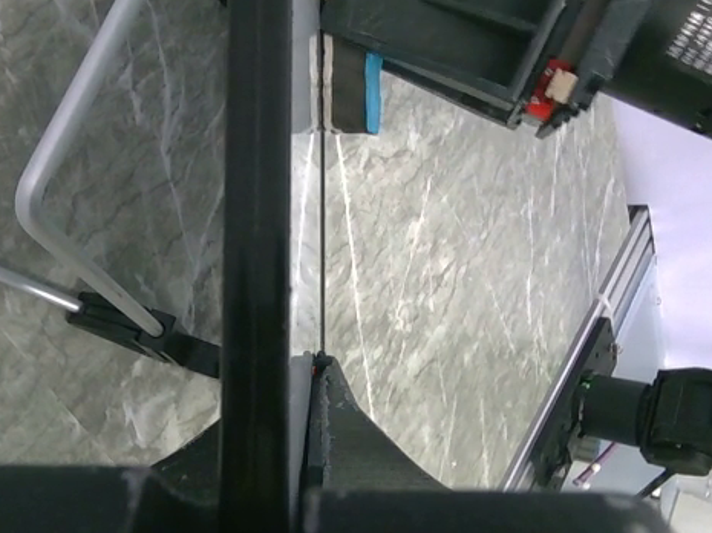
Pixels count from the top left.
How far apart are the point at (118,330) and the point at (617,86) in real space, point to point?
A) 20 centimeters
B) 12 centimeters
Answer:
A
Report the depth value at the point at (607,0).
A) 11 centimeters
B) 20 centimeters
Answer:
B
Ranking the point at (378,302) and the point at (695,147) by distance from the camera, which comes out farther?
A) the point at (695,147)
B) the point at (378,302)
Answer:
A
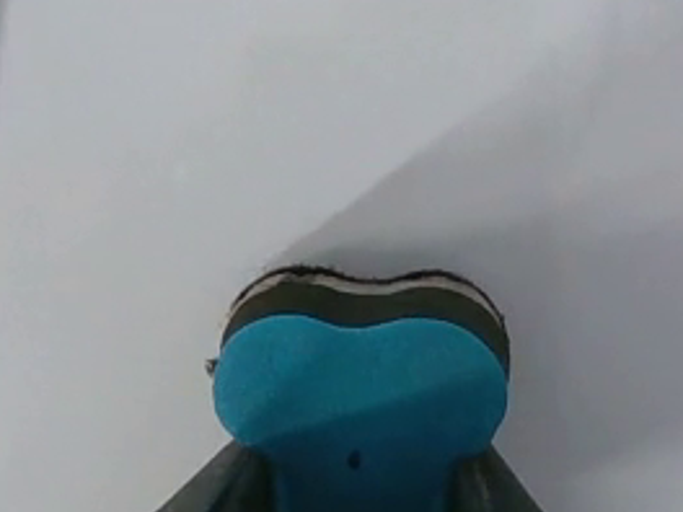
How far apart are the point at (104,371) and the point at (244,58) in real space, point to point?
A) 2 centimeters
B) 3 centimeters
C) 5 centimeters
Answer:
C
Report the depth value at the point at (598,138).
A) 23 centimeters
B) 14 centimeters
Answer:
B
